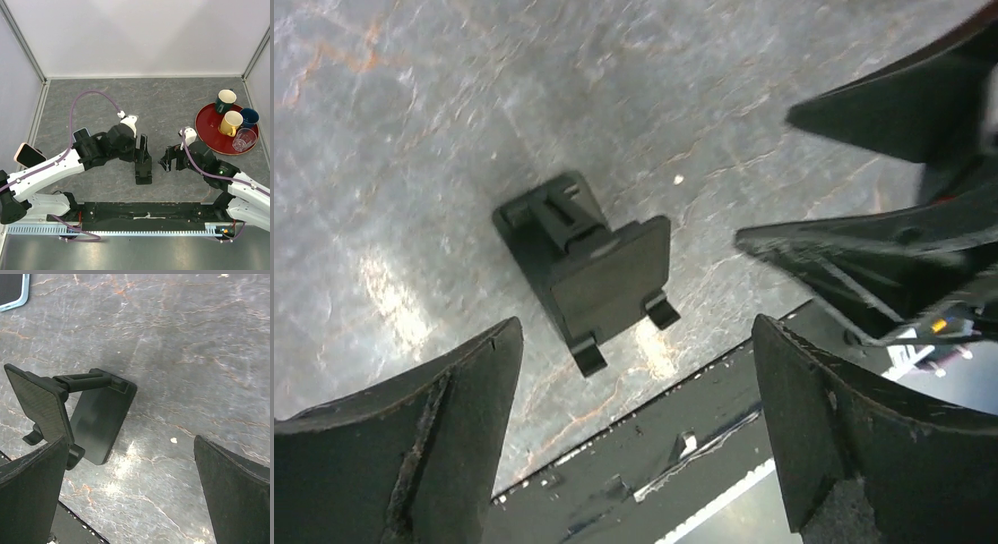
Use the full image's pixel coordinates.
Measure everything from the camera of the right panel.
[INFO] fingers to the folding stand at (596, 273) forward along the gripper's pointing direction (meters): 0.050
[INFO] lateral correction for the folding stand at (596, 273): left
